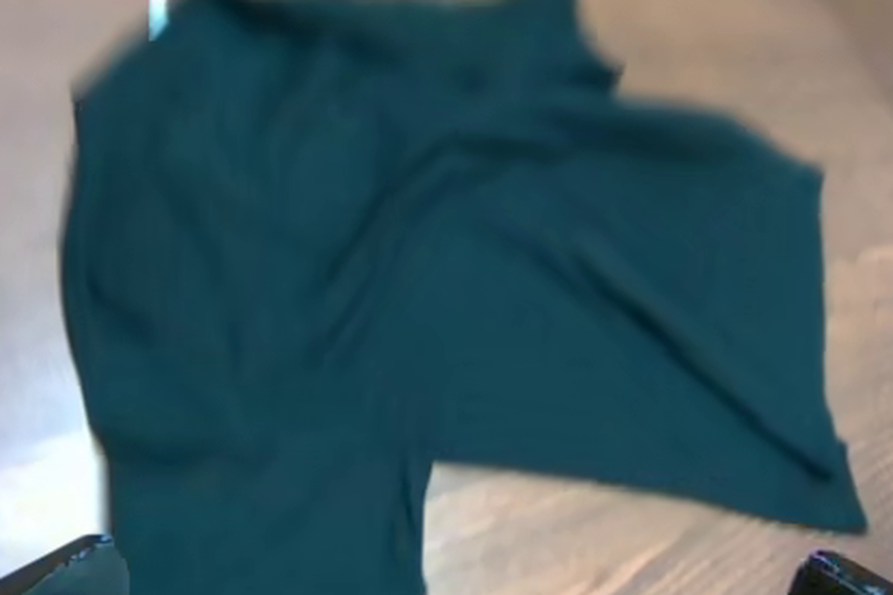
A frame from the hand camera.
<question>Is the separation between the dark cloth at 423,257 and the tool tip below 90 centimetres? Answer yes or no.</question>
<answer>Yes</answer>
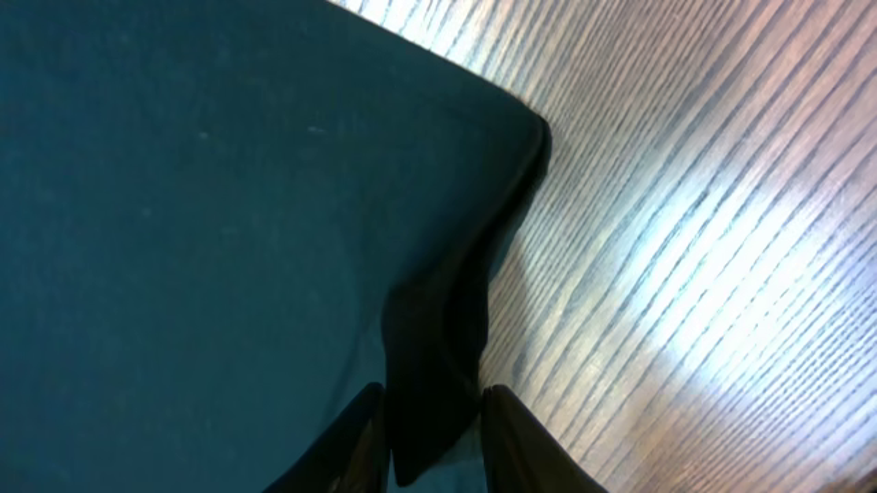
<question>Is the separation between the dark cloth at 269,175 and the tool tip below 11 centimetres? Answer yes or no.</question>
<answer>No</answer>
